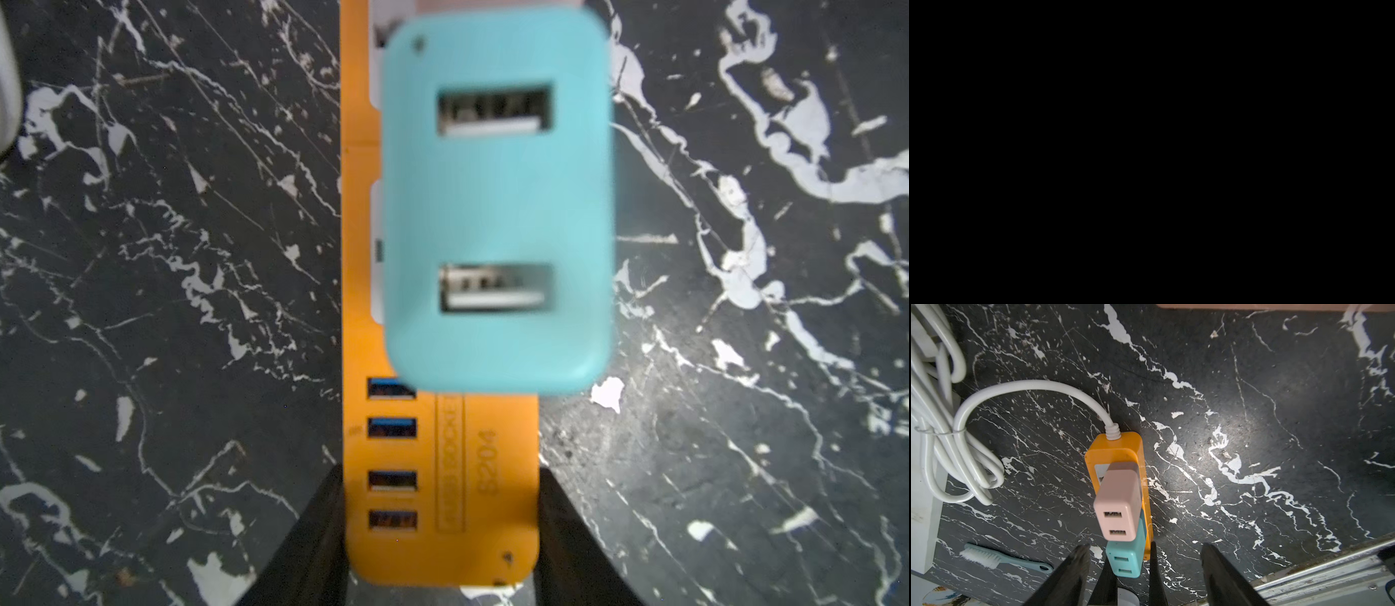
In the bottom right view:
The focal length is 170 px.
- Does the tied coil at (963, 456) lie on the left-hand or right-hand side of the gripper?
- left
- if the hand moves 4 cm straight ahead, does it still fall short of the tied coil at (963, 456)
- yes
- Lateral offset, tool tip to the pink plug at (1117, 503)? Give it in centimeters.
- left: 1.9 cm
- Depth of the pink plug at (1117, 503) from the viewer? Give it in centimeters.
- about 10.9 cm
